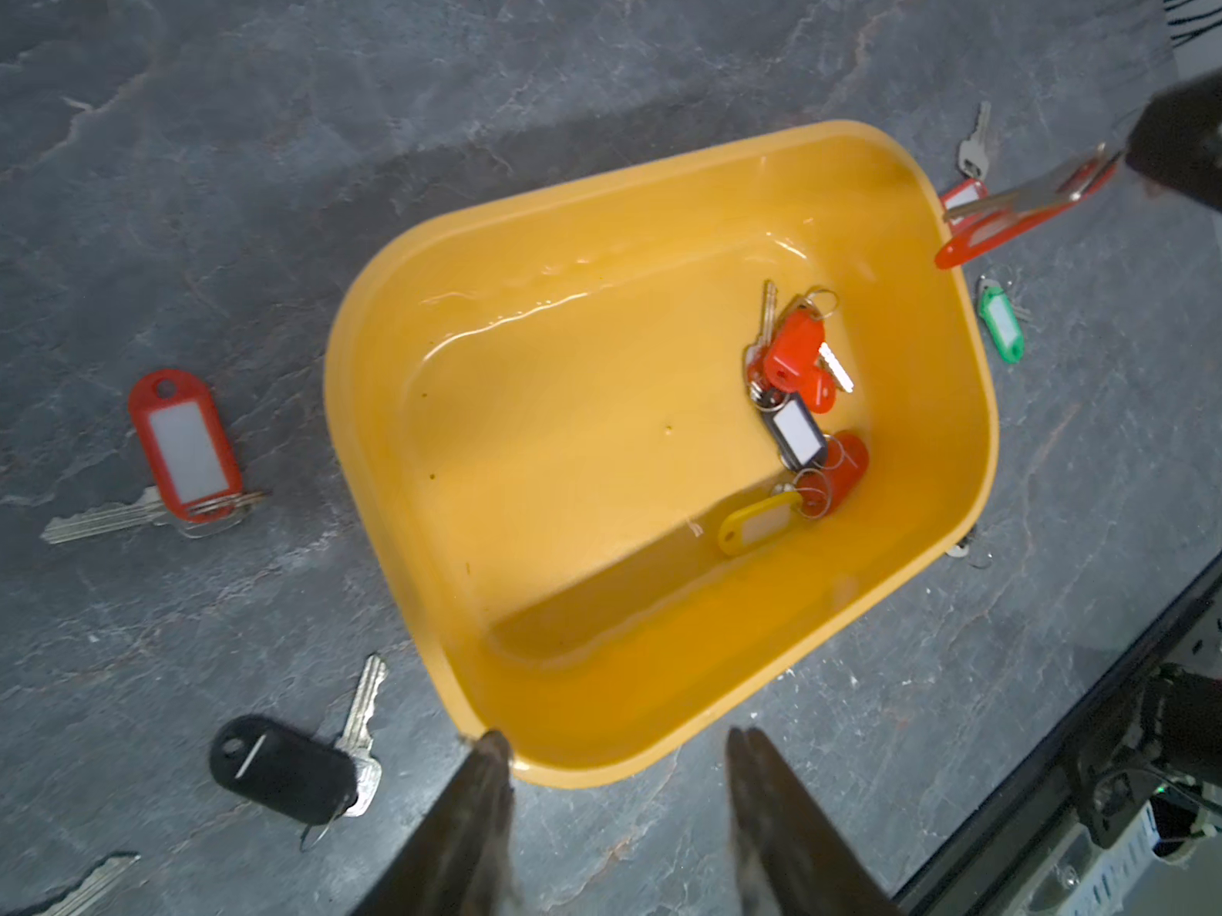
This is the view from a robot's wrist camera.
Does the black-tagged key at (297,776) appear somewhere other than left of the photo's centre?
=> no
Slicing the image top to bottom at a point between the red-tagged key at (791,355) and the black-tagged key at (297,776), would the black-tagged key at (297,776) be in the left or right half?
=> left
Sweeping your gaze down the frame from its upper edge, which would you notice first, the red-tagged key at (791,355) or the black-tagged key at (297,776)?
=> the red-tagged key
